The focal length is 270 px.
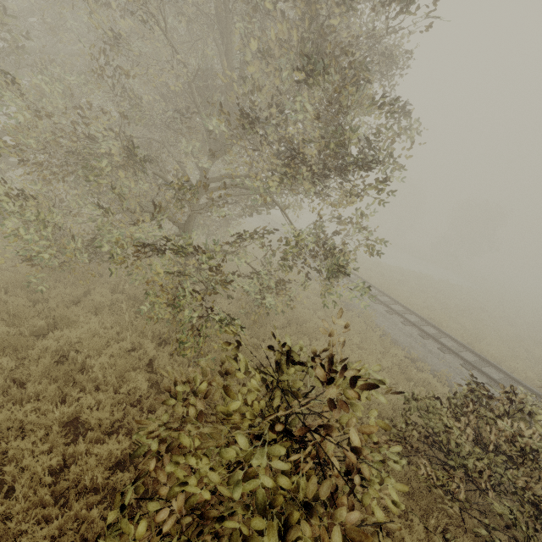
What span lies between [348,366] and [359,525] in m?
1.49

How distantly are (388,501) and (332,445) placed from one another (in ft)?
3.94

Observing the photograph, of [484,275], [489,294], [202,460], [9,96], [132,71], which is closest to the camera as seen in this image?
[202,460]

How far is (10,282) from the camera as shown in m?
7.62

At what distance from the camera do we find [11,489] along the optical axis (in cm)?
400

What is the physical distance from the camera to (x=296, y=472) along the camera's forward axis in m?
2.46

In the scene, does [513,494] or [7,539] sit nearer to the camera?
[7,539]

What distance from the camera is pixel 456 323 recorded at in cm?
1725

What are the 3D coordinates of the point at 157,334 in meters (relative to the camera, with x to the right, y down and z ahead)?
(-3.23, 1.80, 7.73)

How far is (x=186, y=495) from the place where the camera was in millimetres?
2580

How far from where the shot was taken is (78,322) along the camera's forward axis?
7.09m

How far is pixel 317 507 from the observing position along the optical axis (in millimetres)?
1913

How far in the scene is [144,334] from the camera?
7.21 meters

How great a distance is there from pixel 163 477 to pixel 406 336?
12154 millimetres

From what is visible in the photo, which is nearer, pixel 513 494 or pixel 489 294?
pixel 513 494

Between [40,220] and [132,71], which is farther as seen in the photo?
[132,71]

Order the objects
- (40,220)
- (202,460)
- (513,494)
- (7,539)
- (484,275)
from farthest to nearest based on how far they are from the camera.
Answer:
(484,275), (40,220), (513,494), (7,539), (202,460)

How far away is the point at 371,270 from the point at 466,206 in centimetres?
3220

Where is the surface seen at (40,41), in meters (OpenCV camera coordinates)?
(-8.22, -8.16, 9.66)

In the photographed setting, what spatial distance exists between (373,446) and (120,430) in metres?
4.56
